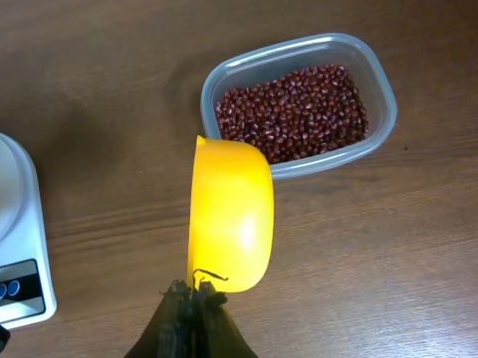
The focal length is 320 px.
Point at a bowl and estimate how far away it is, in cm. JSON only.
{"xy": [256, 68], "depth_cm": 30.6}
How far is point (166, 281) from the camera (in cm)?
32.8
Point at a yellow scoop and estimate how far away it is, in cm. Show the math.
Pixel: (232, 184)
Endpoints: (227, 292), (236, 143)
Size in the image = √((236 - 227)² + (292 - 143)²) = 149 px
Physical size ≈ 5.0 cm
Distance = focal length × physical size / size in the image = 320 × 5.0 / 149 = 10.7 cm
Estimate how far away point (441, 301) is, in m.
0.30
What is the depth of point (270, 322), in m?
0.31
